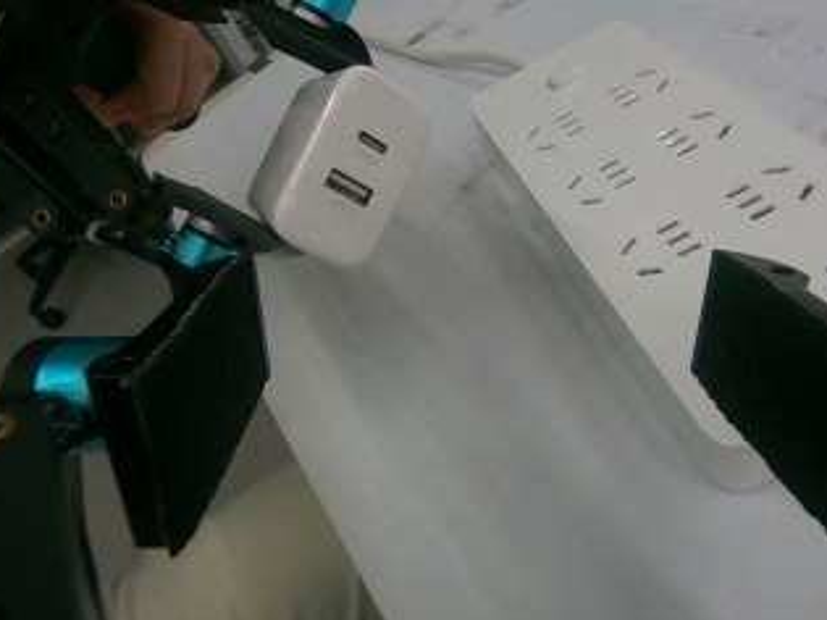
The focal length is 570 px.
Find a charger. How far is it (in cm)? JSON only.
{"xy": [345, 151], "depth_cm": 13.9}
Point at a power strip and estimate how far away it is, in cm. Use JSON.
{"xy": [665, 177], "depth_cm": 20.5}
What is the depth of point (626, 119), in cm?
23.2
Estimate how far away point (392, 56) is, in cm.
42.4
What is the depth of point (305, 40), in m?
0.151
